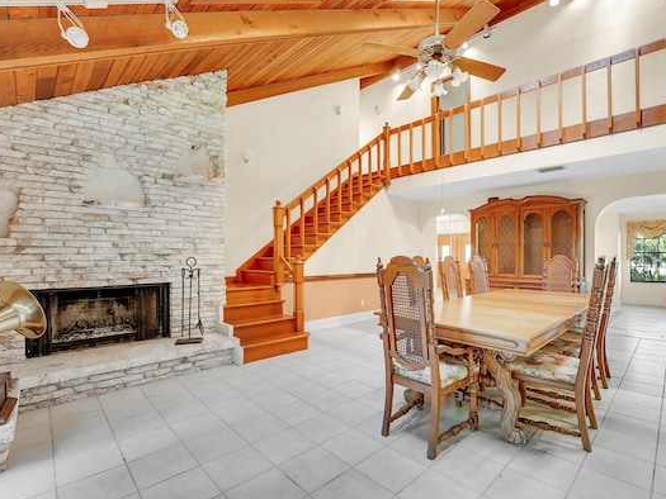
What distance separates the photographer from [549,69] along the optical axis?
6114mm

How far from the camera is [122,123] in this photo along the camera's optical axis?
3744mm

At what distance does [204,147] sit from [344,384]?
311cm

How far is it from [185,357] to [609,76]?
19.2ft

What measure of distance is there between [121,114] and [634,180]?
679cm

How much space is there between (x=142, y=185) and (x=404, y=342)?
322 cm

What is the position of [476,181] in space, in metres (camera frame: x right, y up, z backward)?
(2.34, 1.10, -5.61)

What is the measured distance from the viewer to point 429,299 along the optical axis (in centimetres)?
204

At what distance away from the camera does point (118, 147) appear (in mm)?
3731

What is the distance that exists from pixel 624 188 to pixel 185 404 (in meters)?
6.42

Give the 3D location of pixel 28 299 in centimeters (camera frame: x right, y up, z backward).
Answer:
(-168, -28, -204)

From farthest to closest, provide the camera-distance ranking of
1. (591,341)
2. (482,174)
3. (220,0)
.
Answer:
(482,174) > (220,0) > (591,341)

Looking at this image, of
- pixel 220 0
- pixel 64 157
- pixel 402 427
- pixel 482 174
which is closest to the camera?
pixel 402 427

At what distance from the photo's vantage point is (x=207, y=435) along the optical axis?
2.43 metres

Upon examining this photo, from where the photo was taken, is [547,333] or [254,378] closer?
[547,333]

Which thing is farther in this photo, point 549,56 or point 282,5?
point 549,56

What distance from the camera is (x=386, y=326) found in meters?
2.32

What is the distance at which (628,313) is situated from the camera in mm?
6940

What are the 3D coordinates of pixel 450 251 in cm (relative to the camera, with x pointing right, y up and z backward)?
(406, -7, -1185)

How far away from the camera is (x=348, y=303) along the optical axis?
6.25 metres

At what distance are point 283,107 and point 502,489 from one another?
5.86 meters

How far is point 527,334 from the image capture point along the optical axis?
1.91 m

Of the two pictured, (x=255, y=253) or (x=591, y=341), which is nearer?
(x=591, y=341)
